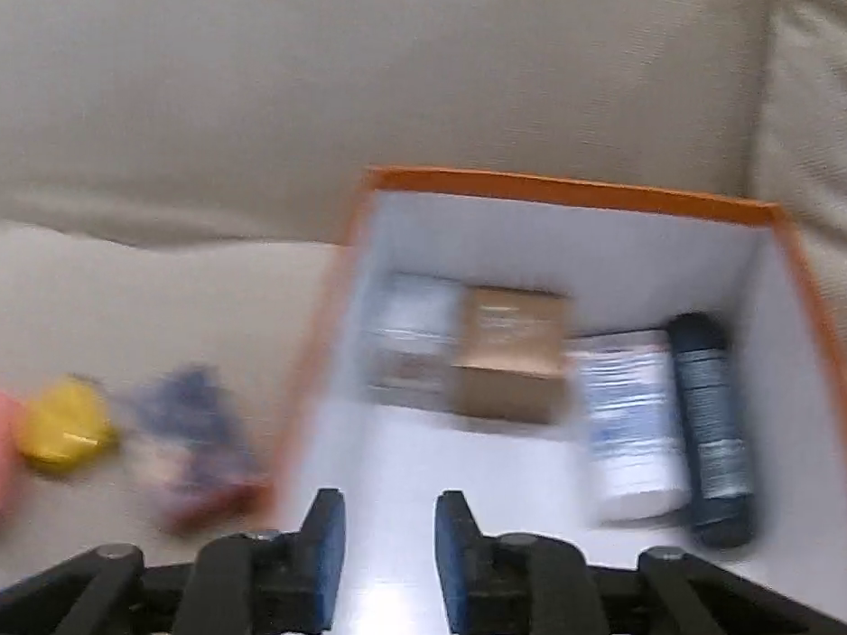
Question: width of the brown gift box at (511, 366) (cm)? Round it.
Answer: 6

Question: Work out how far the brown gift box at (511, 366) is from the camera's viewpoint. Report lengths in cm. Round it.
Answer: 35

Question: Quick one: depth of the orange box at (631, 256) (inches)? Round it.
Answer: 14

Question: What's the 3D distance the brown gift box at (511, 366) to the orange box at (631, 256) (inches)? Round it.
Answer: 4

